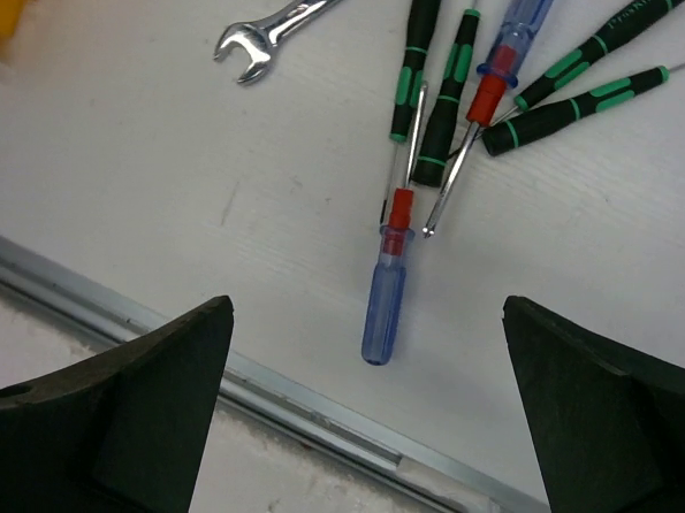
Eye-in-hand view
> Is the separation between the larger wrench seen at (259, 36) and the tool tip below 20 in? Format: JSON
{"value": true}
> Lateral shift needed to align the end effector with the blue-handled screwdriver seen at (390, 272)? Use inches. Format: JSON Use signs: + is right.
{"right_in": 0.5}
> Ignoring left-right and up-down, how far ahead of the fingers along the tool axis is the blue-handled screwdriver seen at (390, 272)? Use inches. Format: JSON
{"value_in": 2.9}
